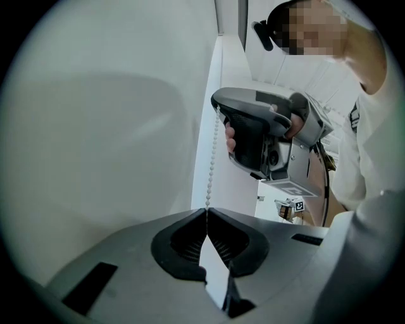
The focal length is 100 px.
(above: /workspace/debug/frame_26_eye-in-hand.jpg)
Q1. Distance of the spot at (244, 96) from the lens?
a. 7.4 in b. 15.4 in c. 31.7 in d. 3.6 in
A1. d.

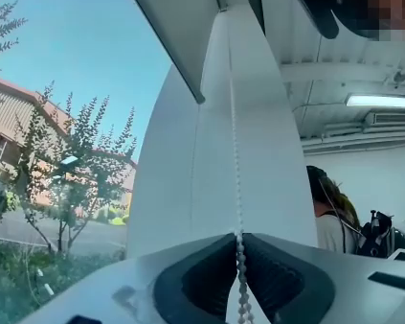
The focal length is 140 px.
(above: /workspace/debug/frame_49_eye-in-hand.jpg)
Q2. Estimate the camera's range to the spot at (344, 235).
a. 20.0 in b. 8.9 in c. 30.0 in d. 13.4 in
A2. d.

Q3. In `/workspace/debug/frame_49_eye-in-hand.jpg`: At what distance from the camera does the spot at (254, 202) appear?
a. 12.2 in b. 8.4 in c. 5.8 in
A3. b.

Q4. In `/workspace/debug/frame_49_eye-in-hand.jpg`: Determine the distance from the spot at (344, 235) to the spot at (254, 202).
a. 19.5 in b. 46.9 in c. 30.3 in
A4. a.

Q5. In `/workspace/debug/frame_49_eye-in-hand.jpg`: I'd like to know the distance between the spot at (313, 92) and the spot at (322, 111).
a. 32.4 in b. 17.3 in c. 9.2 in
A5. b.

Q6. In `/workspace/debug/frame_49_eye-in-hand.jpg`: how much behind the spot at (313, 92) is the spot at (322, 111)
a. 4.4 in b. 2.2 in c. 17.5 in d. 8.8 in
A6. d.

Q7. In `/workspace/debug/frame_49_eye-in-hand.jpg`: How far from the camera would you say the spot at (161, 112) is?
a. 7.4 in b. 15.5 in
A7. b.

